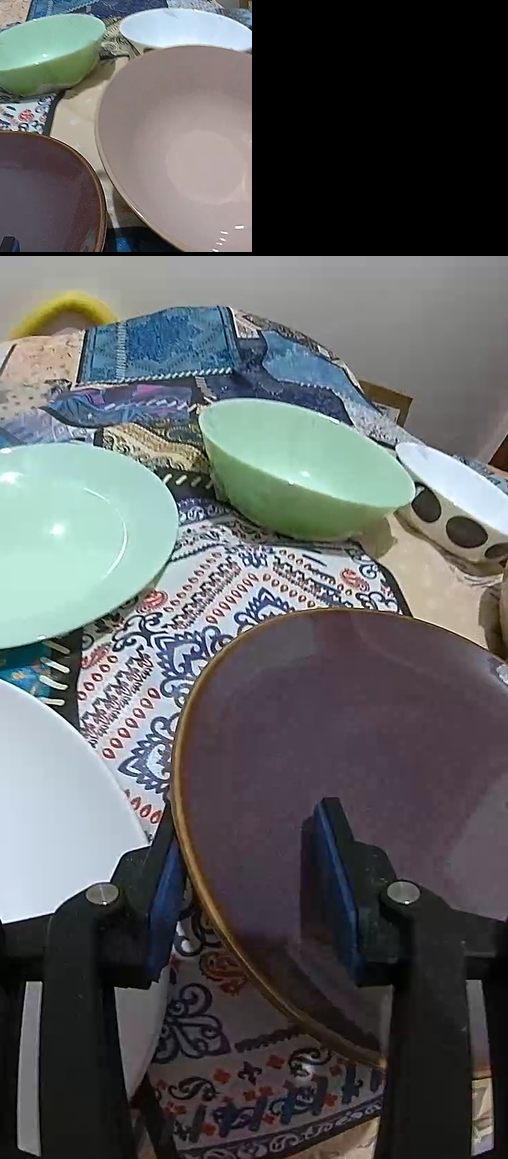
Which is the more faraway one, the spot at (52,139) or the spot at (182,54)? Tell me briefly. the spot at (182,54)
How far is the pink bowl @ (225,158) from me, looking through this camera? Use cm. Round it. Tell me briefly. About 18 cm.
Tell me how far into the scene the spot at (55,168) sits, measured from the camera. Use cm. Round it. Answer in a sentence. Its depth is about 14 cm.
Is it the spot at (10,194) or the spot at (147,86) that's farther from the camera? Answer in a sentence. It would be the spot at (147,86).
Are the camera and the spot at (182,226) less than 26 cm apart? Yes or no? Yes
